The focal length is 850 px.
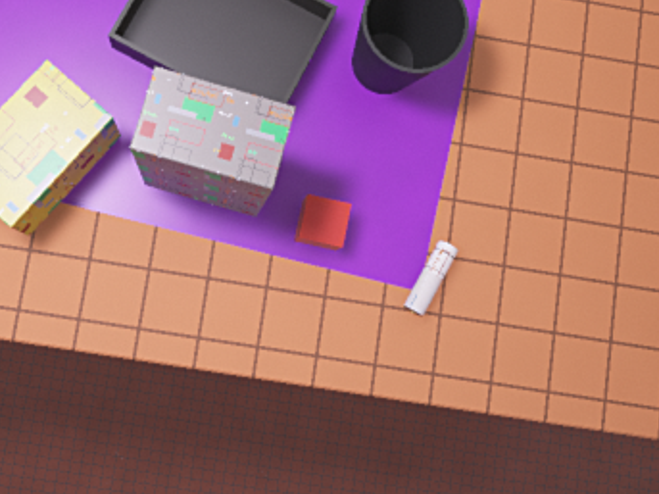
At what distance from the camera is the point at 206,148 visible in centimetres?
56.5

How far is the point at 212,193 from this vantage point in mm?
663

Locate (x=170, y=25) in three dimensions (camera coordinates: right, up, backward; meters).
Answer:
(-0.141, 0.196, -0.734)

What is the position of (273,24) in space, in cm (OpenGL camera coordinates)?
(-5.0, 19.9, -74.8)

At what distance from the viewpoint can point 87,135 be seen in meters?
0.648

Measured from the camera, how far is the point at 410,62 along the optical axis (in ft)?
2.506

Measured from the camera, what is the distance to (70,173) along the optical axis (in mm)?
668

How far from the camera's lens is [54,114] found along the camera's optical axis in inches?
25.39

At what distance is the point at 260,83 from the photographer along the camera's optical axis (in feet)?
2.436

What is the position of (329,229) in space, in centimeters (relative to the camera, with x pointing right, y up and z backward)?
(-0.1, 1.5, -70.7)

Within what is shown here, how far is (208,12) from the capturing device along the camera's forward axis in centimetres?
74.0

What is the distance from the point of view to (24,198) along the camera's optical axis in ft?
2.089
